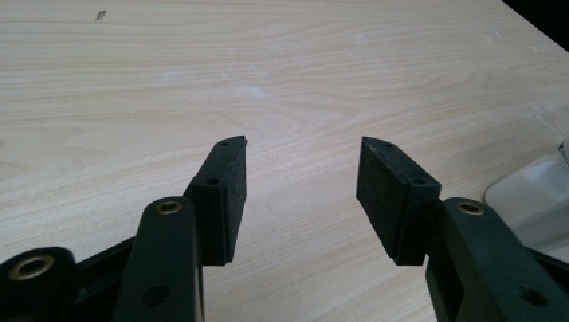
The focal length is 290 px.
Query: depth from camera for the surface at <521, 158>
Report lengths in cm.
Result: Around 29 centimetres.
Query: How far apart, point to point, are the surface at <375, 46> and the surface at <419, 302>? Report lengths in cm.
Result: Around 27 centimetres.
Query: Please report the distance between the lens and the surface at <167, 181>. Report lengths in cm.
Result: Around 18 centimetres.
Query: Depth of the surface at <191, 161> from the viewer? Report lengths in cm.
Result: Around 19 centimetres.
